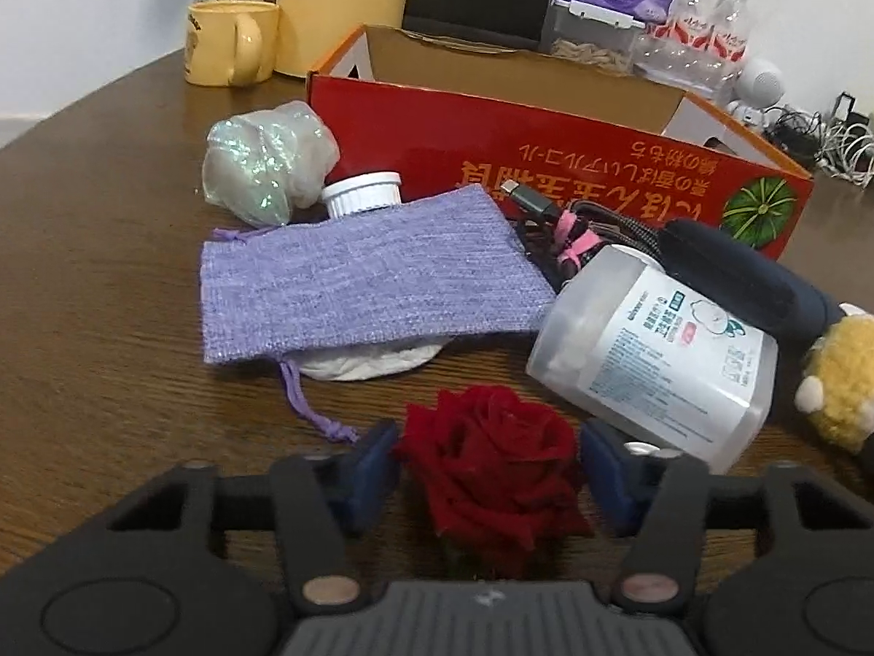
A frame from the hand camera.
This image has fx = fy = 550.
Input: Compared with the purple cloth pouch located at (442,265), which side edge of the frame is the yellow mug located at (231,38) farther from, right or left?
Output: right
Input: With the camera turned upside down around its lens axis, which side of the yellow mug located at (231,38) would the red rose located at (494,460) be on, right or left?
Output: left
